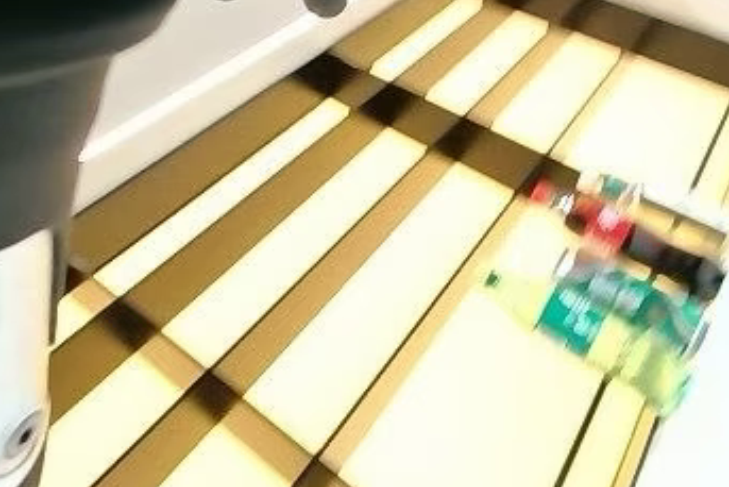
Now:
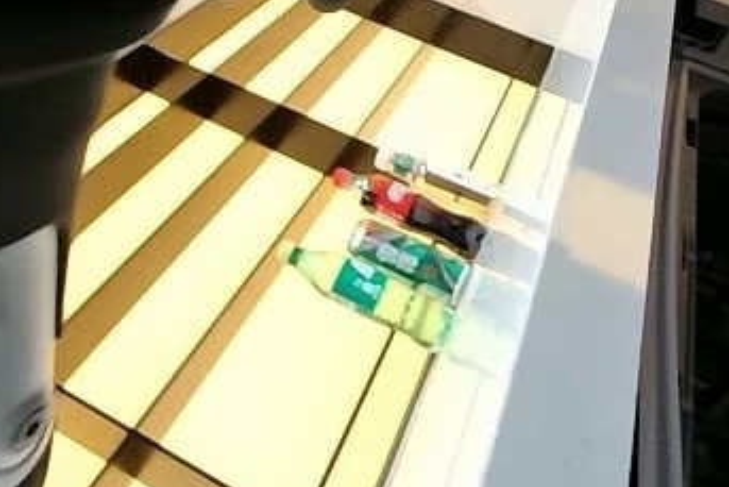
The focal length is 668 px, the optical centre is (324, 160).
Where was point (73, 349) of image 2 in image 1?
[246, 366]
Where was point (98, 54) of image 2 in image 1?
on the gripper
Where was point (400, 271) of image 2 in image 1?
[619, 311]
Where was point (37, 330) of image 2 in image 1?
on the gripper
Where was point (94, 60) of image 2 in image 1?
on the gripper
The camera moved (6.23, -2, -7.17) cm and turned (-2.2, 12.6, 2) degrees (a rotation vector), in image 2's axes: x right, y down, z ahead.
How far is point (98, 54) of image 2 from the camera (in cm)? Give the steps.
Same point in image 1: it moves with the camera, so can't triangulate
Depth ≈ 5.6 cm
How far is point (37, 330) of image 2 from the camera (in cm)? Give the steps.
Same point in image 1: it moves with the camera, so can't triangulate
Depth ≈ 7.0 cm
